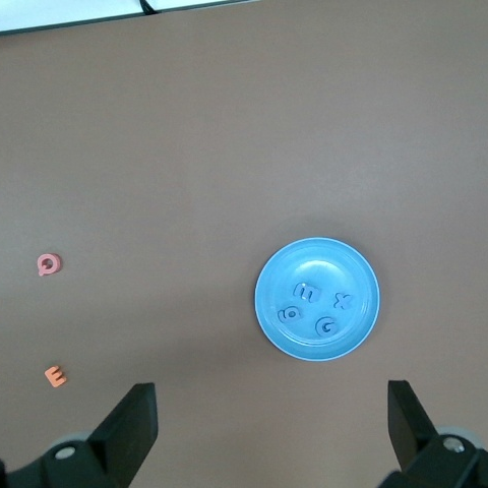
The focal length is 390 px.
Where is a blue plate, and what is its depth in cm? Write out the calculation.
Location: (316, 260)
Edges: (254, 293), (379, 305)
Span in pixels = sqrt((379 - 254)^2 + (305 - 293)^2) = 126 px
Real span ≈ 20.0 cm
Depth = focal length * real span / span in pixels = 390 * 20.0 / 126 = 61.9 cm
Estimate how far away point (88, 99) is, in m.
0.63
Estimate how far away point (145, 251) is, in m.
0.64
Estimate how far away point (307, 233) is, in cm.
64.2
